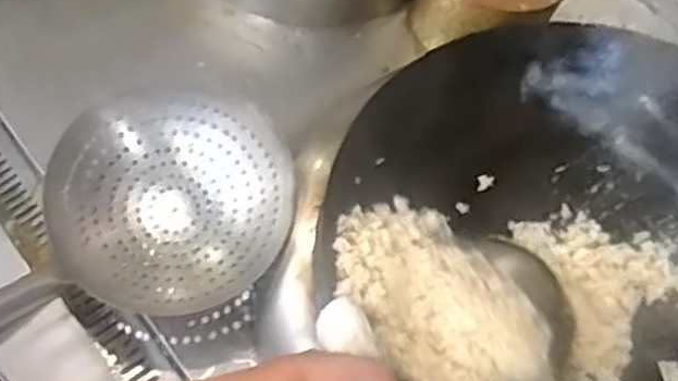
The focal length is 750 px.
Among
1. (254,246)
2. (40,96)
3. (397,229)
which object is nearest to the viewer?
(397,229)

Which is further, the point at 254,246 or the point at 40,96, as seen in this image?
the point at 40,96

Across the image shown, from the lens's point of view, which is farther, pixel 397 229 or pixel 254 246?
pixel 254 246

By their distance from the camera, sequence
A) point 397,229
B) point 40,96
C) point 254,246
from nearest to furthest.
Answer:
point 397,229 → point 254,246 → point 40,96

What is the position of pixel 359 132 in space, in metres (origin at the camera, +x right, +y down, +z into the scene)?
(0.016, -0.053, 0.701)

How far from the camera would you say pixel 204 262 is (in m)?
0.778

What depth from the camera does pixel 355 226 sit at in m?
0.664

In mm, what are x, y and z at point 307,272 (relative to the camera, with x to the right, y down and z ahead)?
(-32, 79, 733)

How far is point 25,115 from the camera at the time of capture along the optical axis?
90.9 centimetres

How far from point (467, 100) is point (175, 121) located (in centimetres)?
30.1

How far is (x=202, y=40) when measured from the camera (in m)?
0.946

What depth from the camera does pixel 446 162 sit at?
0.761 meters

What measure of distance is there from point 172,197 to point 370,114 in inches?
9.64

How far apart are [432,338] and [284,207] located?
0.665ft

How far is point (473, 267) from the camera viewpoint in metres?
0.683

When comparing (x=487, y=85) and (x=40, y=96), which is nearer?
(x=487, y=85)

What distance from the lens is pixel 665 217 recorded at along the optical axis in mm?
786

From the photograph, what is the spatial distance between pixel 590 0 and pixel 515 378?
1.913 ft

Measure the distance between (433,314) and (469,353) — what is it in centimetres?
4.3

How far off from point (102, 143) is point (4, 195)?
13.9cm

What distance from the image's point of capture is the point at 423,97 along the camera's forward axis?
0.737m

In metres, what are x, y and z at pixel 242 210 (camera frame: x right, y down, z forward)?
(-0.104, 0.022, 0.798)

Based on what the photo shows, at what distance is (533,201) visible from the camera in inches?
31.22
